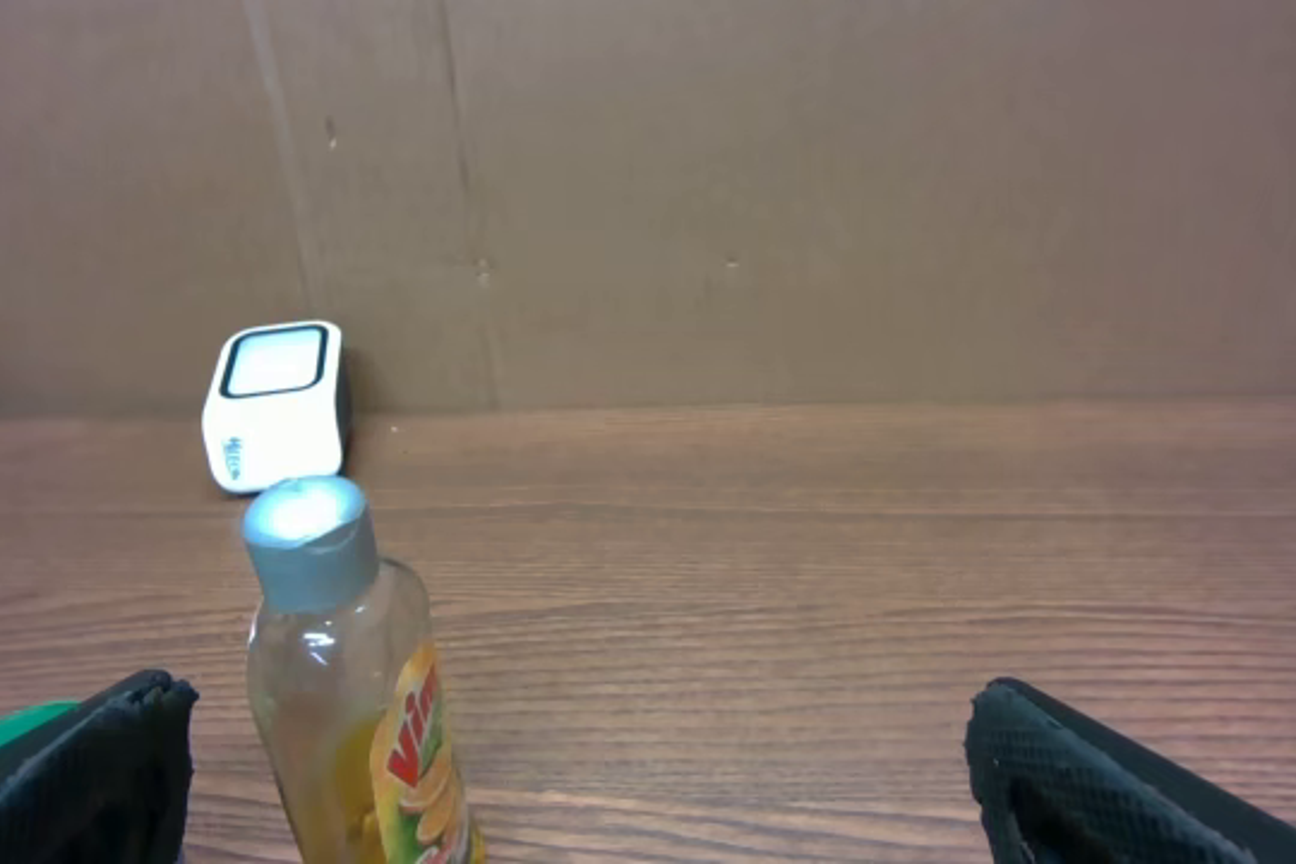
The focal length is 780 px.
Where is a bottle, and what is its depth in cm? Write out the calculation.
Pixel: (346, 694)
Edge pixels: (250, 702), (435, 660)
Apparent span = √((435 - 250)² + (702 - 660)²) = 190 px
Physical span ≈ 4.9 cm
Depth = focal length · physical span / apparent span = 780 · 4.9 / 190 = 20.1 cm
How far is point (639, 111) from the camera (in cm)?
54.7
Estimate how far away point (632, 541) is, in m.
0.465
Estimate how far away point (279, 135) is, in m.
0.586
